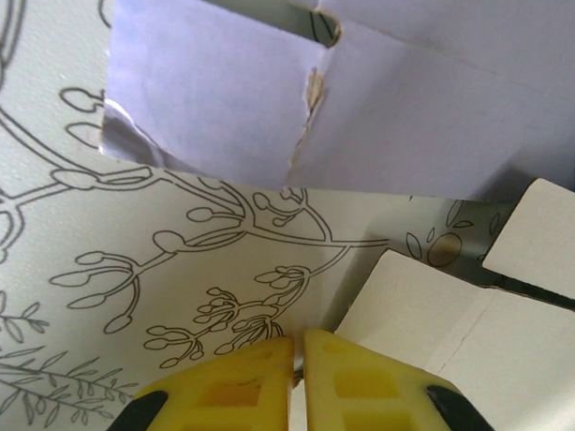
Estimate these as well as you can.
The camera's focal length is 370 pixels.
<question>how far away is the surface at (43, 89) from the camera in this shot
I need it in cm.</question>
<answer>It's roughly 4.8 cm from the lens.</answer>
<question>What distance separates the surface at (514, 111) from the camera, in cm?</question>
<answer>I'd say 7.3 cm.</answer>
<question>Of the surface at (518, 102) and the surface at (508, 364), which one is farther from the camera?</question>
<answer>The surface at (508, 364), it's more distant.</answer>
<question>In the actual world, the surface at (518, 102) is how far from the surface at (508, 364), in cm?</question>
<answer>Just about 7.1 cm.</answer>
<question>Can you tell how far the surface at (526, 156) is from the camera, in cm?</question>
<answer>Roughly 8.6 cm from the viewpoint.</answer>
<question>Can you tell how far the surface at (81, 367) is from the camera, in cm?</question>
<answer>7.0 cm or so.</answer>
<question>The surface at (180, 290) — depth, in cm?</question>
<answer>7.1 cm or so.</answer>
